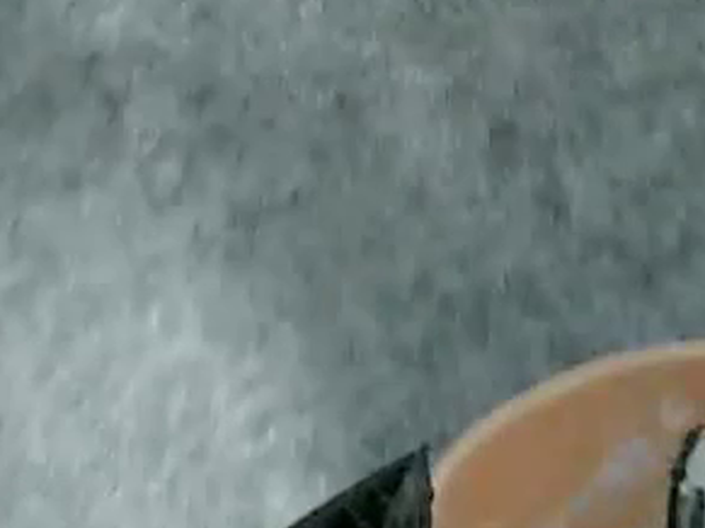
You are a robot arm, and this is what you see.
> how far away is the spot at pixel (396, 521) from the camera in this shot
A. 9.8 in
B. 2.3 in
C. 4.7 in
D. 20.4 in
C
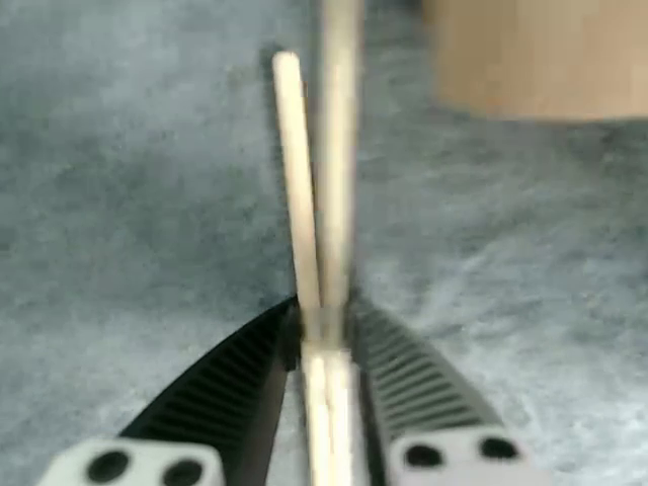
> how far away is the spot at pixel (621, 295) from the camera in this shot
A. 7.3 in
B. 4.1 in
B
